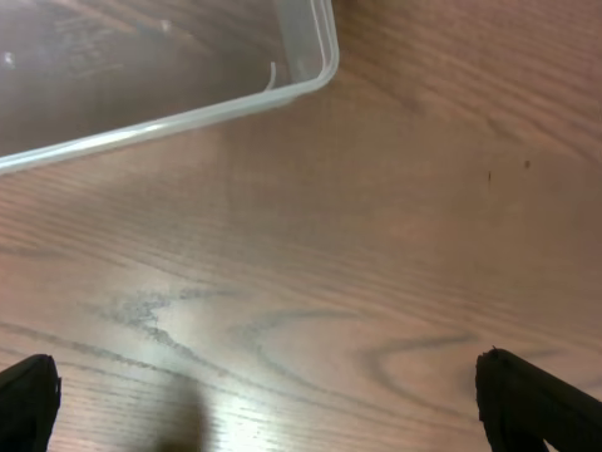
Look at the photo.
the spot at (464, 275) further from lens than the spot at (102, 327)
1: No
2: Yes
2
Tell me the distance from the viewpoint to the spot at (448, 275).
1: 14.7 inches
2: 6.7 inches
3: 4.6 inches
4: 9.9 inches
1
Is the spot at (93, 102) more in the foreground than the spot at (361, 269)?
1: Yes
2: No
1
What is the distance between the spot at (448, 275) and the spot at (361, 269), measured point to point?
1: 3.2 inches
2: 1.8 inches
1
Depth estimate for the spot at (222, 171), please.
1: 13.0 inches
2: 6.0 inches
1
